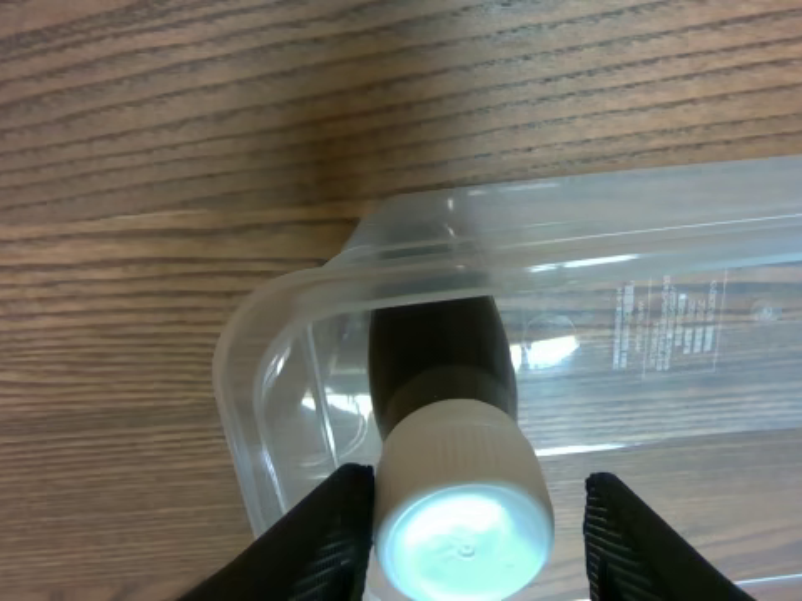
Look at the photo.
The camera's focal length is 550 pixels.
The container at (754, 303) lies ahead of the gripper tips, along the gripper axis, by 11 centimeters.
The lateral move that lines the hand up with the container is 11 centimeters to the right.
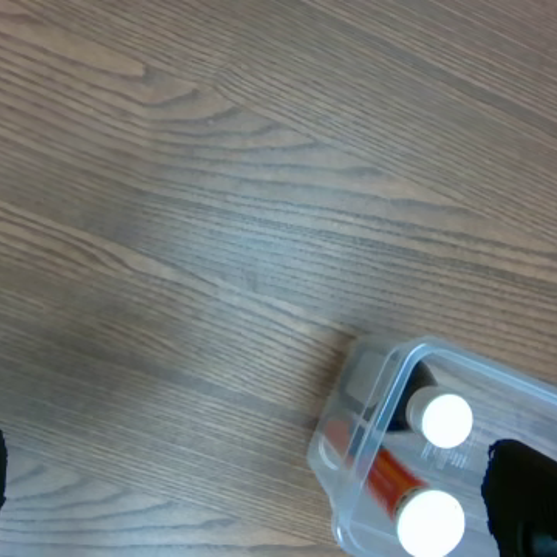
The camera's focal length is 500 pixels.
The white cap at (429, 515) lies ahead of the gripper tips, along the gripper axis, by 10 centimeters.
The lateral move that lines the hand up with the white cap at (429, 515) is 9 centimeters to the right.
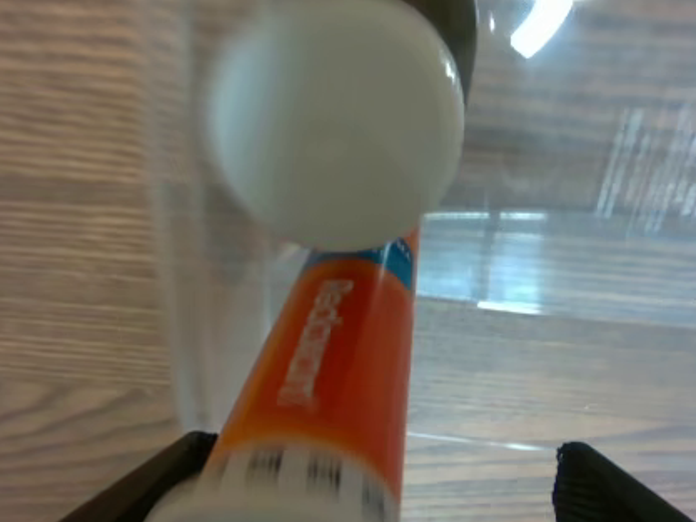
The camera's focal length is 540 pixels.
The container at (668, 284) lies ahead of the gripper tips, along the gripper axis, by 10 centimeters.
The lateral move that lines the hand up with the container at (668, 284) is 10 centimeters to the right.
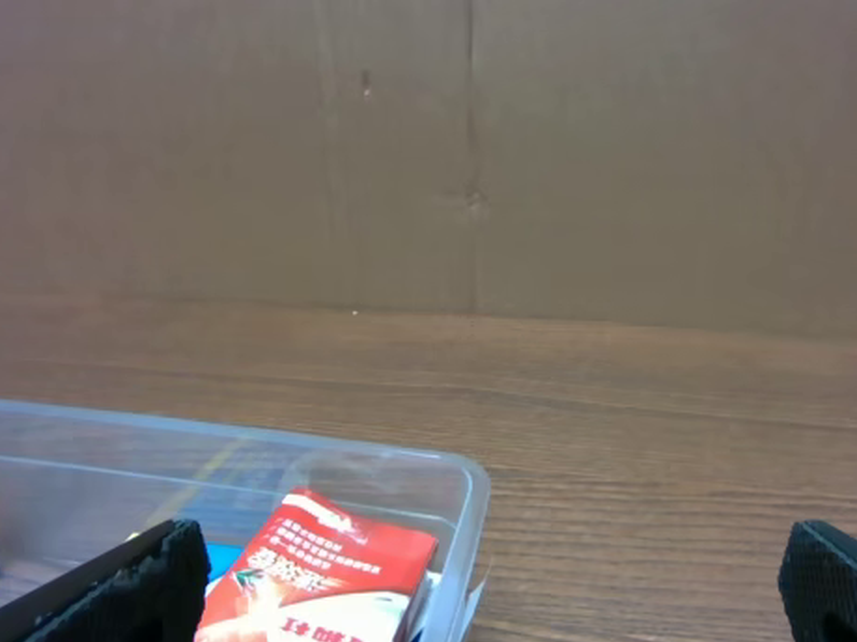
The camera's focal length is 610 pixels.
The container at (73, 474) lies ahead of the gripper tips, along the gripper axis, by 18 centimeters.
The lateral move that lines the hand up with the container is 21 centimeters to the left.
